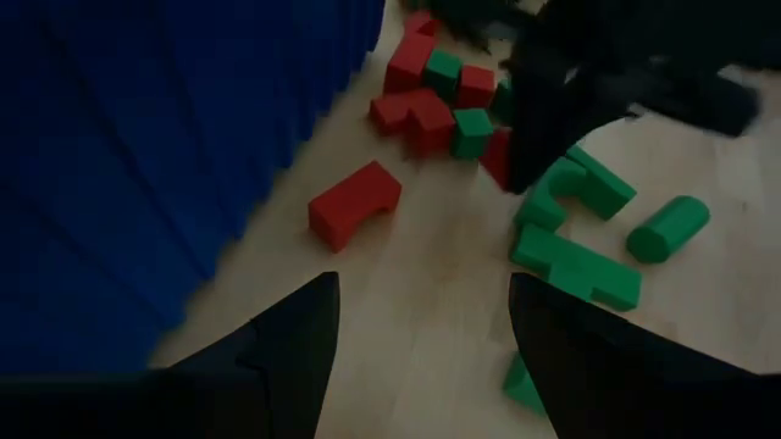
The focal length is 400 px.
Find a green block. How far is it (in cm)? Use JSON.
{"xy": [657, 238], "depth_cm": 28.9}
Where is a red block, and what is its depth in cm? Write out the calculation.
Position in the image: (364, 195)
Opposite edges: (316, 232), (391, 176)
Apparent size = √((391 - 316)² + (232 - 176)²) = 94 px
Actual size ≈ 6.5 cm
Distance = focal length · actual size / apparent size = 400 · 6.5 / 94 = 27.7 cm
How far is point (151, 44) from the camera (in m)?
0.123
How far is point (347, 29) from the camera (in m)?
0.285
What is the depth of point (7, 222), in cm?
10.3
